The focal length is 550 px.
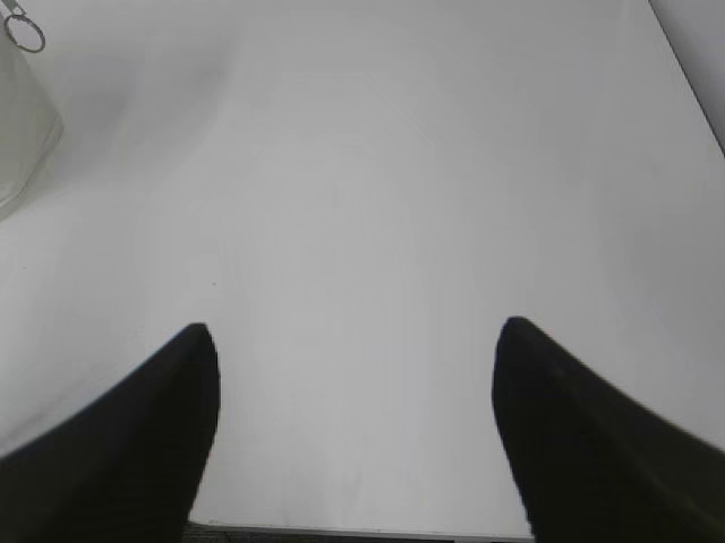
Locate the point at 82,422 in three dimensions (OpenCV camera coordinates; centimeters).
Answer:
(-4.1, 2.5, 8.2)

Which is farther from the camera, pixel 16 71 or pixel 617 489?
pixel 16 71

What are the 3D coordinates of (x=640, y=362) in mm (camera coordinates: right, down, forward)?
(185, 75, 376)

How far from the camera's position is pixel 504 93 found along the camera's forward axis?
1.735ft

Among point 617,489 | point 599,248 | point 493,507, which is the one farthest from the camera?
point 599,248

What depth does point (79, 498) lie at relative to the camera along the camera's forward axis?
0.07 metres

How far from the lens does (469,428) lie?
0.35 meters

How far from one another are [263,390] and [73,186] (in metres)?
0.24

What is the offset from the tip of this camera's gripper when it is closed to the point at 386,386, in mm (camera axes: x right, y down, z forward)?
(15, 63, 242)

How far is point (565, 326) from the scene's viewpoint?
39.0 cm

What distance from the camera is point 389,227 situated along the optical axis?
0.44 m

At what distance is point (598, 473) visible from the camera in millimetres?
76

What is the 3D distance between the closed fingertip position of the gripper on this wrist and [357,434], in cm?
24.2

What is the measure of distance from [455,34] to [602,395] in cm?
55.7

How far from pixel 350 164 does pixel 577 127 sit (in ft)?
0.68

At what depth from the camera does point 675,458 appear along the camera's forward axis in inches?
2.77

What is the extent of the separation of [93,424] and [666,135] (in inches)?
21.02

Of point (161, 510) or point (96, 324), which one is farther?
point (96, 324)

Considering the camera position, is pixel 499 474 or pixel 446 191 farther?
pixel 446 191

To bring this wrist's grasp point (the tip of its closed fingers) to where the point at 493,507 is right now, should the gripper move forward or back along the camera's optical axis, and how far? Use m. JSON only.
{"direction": "forward", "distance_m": 0.204}

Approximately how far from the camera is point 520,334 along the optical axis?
0.356 feet

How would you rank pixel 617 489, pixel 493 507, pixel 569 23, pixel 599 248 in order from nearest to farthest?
1. pixel 617 489
2. pixel 493 507
3. pixel 599 248
4. pixel 569 23

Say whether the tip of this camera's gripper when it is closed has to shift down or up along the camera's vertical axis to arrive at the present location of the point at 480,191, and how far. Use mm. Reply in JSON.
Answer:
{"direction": "up", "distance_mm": 74}

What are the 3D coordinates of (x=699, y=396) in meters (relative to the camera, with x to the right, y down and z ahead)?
(0.217, 0.095, 0.364)

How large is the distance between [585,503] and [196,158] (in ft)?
1.47

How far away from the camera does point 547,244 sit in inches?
16.90

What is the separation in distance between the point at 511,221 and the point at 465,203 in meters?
0.04
